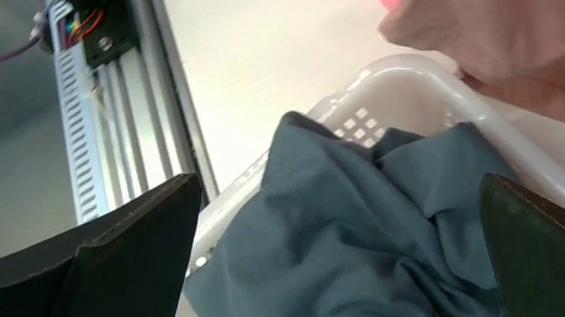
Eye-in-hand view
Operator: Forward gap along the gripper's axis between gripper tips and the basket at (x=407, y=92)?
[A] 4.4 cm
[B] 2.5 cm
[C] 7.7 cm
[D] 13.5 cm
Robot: D
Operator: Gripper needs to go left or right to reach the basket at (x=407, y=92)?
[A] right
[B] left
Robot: A
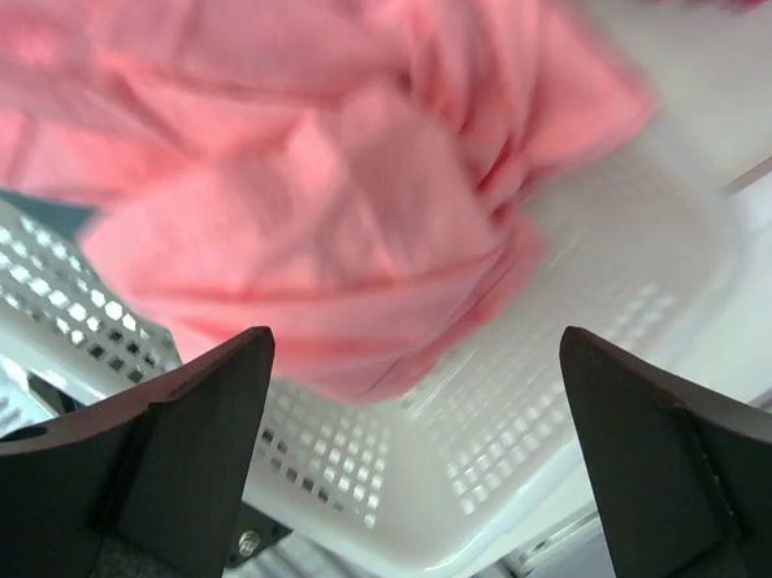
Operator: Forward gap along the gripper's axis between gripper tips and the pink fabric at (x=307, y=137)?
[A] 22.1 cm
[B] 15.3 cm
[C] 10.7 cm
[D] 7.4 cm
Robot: D
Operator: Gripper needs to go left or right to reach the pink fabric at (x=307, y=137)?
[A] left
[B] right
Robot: A
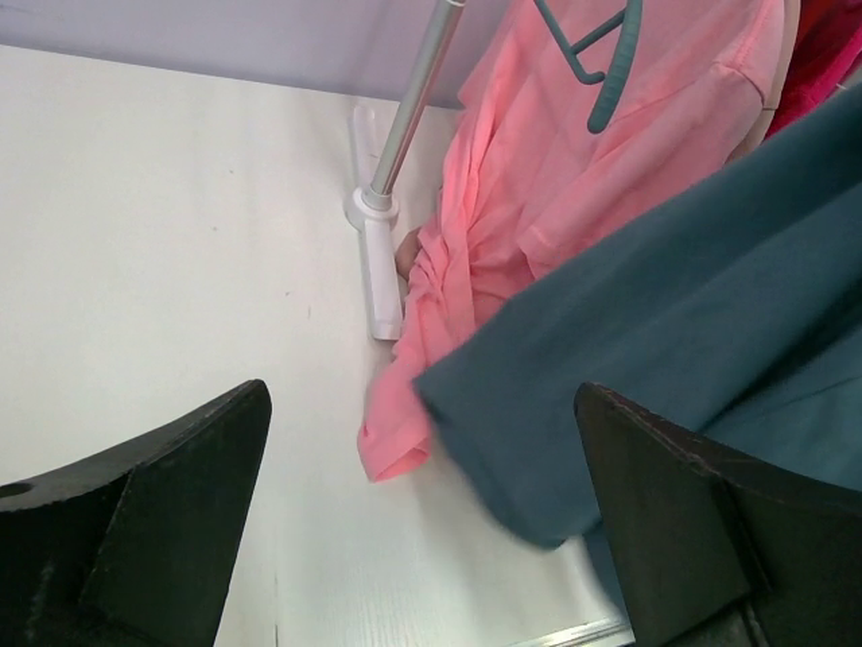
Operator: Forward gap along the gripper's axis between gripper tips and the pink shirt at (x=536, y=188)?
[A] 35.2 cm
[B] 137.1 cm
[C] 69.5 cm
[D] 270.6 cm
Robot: A
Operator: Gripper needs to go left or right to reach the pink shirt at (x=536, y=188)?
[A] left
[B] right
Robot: B
